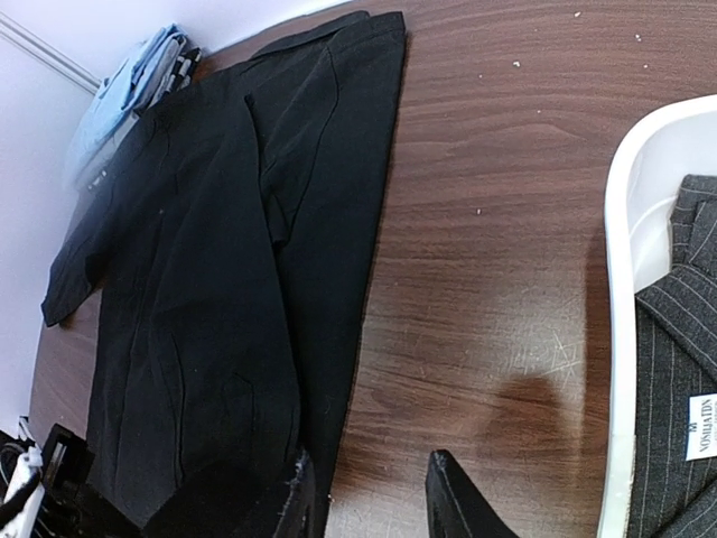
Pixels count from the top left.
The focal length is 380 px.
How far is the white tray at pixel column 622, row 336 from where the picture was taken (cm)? Roughly 11.2 cm.
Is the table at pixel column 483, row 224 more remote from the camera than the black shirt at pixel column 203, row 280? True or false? False.
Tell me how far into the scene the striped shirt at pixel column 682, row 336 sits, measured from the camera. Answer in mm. Roughly 141 mm.
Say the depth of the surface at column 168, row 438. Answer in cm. Roughly 29.3 cm.
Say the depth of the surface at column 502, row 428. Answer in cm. Roughly 19.2 cm.
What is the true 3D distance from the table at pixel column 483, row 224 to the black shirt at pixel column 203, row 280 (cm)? Roughly 24.5 cm.
